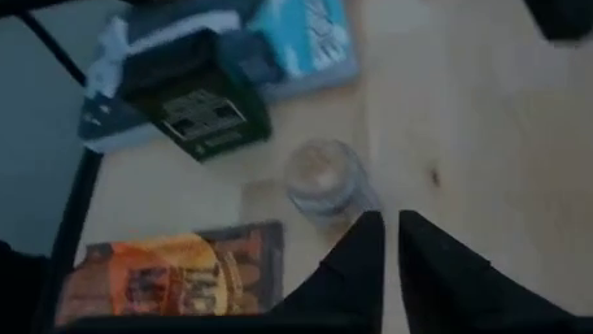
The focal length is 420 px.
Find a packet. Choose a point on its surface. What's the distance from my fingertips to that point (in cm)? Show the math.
Where the fingertips would meet: pixel (390, 227), depth ≈ 10.9 cm
Packet: pixel (170, 272), depth ≈ 24.6 cm
Ahead = object depth - fingertip depth = 24.6 - 10.9 = 13.7 cm
Right of the fingertips ≈ -11.5 cm
Down from the fingertips ≈ 5.0 cm
Distance = √(ahead² + right² + down²) = √(13.7² + (-11.5)² + 5.0²) = 18.6 cm
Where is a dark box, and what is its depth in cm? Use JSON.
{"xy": [197, 109], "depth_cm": 25.1}
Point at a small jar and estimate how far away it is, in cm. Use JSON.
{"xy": [321, 181], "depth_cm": 19.7}
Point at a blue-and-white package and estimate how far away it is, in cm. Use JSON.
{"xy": [308, 11], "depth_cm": 32.1}
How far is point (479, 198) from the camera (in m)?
0.24
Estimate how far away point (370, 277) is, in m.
0.07
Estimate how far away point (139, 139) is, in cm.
31.6
